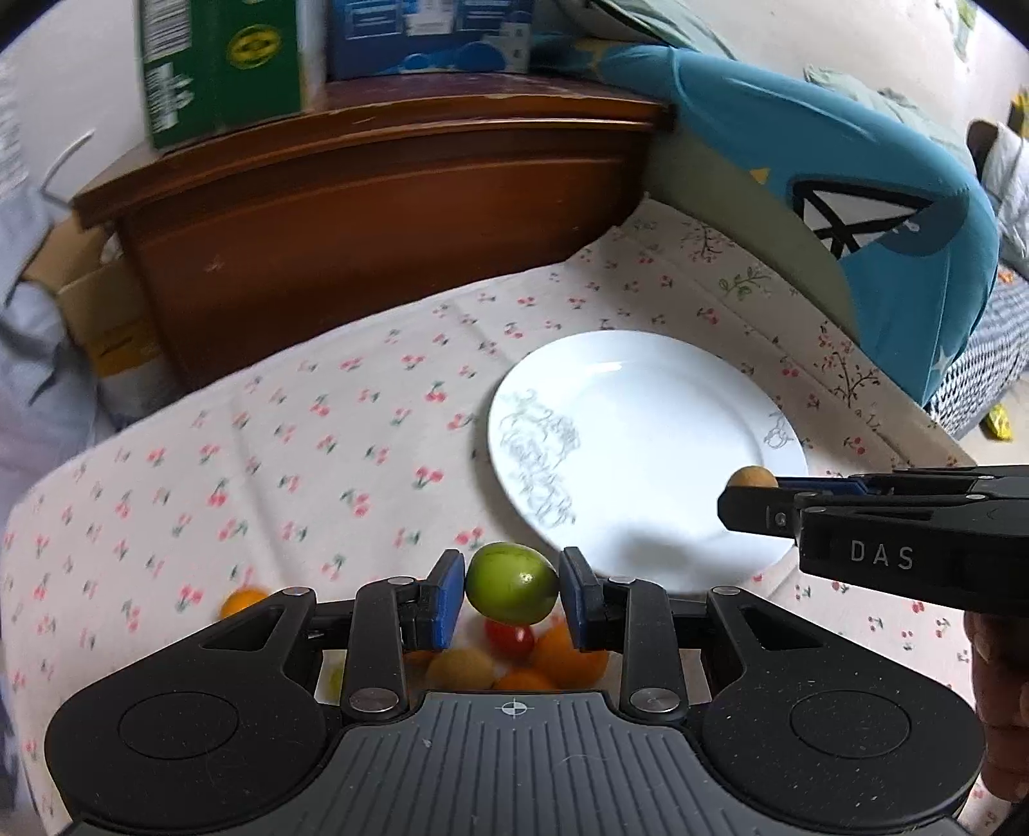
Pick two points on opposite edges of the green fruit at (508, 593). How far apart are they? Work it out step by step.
Actual size ≈ 2.5 cm
Edge pixels: (501, 621), (522, 546)
Size in the image = √((522 − 501)² + (621 − 546)²) = 78 px
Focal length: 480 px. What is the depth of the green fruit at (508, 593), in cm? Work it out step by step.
Depth = focal length × actual size ÷ size in the image = 480 × 2.5 ÷ 78 = 15.4 cm
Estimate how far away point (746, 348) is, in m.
0.346
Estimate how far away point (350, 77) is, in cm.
42.9
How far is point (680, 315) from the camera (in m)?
0.376
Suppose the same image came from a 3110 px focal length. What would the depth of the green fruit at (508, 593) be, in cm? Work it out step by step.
Depth = focal length × actual size ÷ size in the image = 3110 × 2.5 ÷ 78 = 99.7 cm
